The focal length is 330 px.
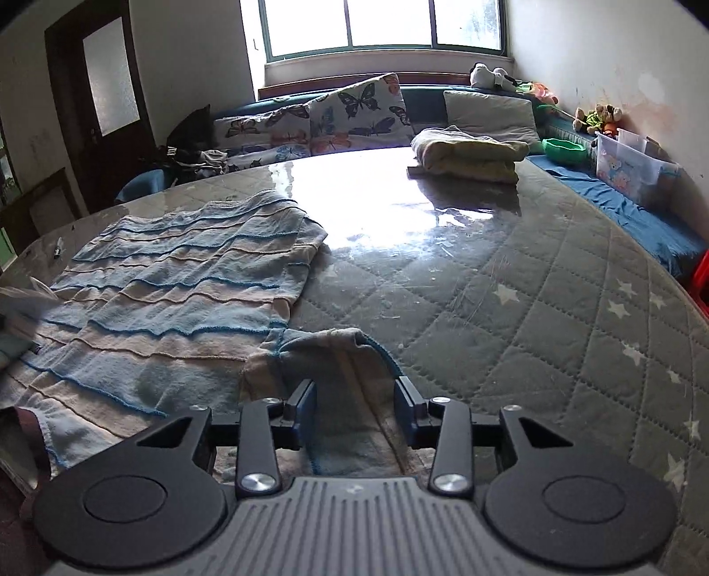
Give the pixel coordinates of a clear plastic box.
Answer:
(629, 166)

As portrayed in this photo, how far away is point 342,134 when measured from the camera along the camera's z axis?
166.6 centimetres

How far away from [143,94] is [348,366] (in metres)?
2.482

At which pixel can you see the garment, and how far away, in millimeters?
[177, 293], 272 millimeters

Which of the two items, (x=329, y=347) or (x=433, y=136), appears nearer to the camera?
(x=329, y=347)

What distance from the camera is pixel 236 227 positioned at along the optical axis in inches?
13.89

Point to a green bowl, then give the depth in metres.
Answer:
(565, 151), 1.317 metres

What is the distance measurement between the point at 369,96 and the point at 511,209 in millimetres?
1654

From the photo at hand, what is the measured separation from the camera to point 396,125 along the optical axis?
65.39 inches

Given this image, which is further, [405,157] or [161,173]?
[161,173]

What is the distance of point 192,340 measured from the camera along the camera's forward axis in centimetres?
21.9

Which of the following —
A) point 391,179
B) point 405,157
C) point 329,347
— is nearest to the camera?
point 329,347

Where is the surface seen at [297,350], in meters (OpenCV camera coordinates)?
(-0.031, 0.024, 0.176)

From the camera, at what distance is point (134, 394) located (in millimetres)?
184

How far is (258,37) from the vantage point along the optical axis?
178.5 centimetres

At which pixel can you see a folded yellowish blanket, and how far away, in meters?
(470,155), 0.390 meters

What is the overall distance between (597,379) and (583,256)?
0.153m

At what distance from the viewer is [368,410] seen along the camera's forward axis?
0.167m

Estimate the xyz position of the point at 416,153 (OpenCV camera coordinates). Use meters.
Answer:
(0.091, -0.225, 0.443)

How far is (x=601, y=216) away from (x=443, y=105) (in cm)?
178.0

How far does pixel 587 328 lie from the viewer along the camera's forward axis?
0.192m
